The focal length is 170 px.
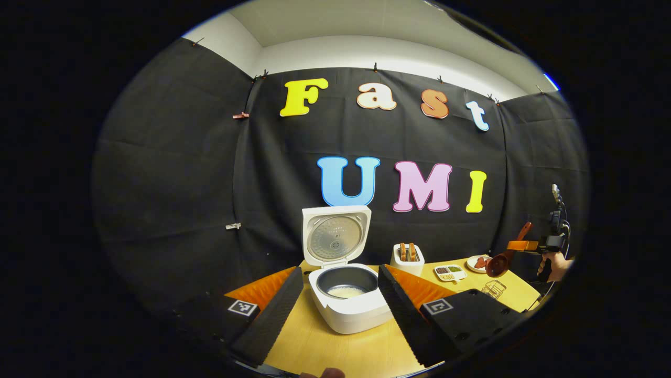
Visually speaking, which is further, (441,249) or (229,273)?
(441,249)

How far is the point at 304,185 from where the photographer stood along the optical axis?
2.897ft

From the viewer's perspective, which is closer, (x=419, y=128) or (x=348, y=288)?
(x=348, y=288)

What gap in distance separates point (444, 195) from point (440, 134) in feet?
1.337

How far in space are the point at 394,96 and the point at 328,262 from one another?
1.035 m

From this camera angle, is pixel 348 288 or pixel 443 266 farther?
pixel 443 266

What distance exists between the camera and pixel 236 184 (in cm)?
85.5

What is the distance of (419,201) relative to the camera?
836 millimetres

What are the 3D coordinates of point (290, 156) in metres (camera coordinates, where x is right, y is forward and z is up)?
(-0.252, 0.876, 0.219)

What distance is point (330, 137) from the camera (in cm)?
85.4

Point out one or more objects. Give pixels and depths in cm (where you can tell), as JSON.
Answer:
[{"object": "spoon", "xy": [506, 258]}, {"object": "table", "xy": [325, 347]}, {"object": "little rice", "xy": [346, 291], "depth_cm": 51.8}, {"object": "wire holder", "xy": [493, 289]}]

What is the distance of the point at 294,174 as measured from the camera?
2.894ft

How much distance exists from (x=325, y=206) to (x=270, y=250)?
1.559ft

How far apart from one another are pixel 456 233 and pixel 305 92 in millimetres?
1361

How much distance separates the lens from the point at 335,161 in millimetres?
861

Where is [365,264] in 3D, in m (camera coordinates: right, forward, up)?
(0.171, 0.881, -0.475)

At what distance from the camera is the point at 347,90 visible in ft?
2.705

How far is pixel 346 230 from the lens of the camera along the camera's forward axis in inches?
21.92
